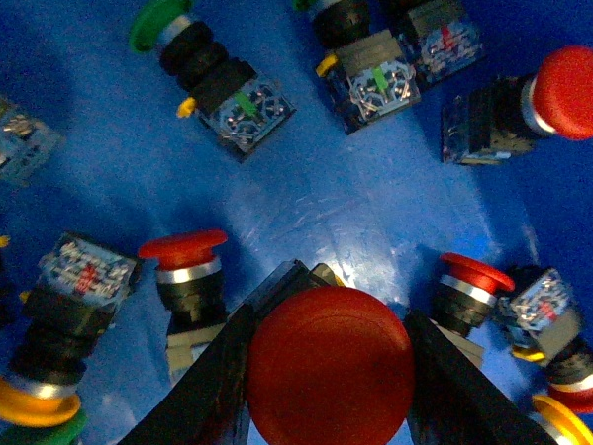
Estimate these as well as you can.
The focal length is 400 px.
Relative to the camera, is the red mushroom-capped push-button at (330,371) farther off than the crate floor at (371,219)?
No.
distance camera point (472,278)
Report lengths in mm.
Around 196 mm.
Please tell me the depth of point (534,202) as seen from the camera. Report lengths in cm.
Around 22.5 cm.
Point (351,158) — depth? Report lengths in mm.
Around 220 mm.
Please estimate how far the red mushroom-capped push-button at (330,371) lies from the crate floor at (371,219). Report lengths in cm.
Around 14.7 cm.
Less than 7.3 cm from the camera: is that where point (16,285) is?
No.
